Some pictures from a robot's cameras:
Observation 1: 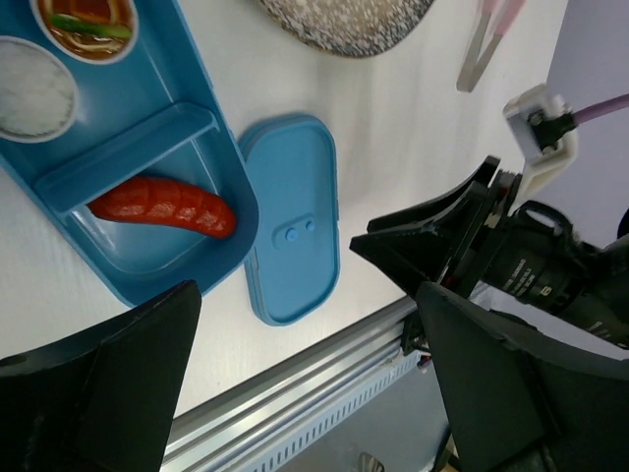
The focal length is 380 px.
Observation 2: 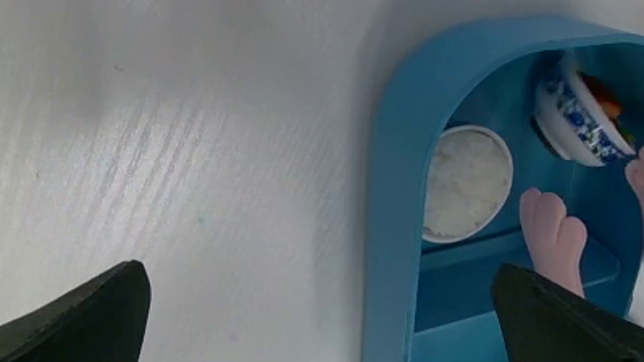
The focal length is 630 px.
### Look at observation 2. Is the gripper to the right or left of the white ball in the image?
Left

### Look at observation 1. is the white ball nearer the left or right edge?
Left

